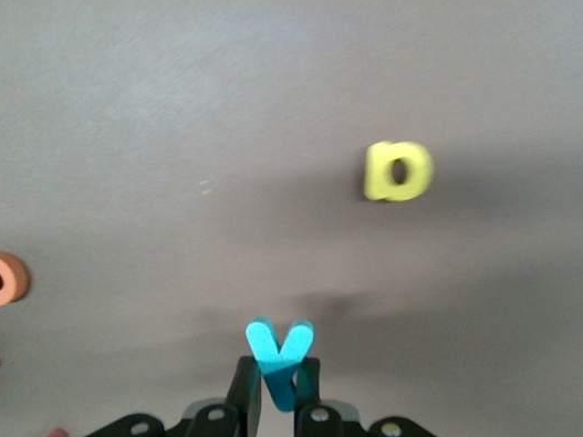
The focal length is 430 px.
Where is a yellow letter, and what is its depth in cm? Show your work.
Pixel: (381, 187)
Opposite edges: (366, 171), (431, 171)
Size in the image = 431 − 366 = 65 px
Physical size ≈ 2.8 cm
Depth = focal length × physical size ÷ size in the image = 430 × 2.8 ÷ 65 = 18.5 cm
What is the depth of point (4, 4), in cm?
17.8
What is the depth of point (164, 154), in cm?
18.9
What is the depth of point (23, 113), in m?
0.187
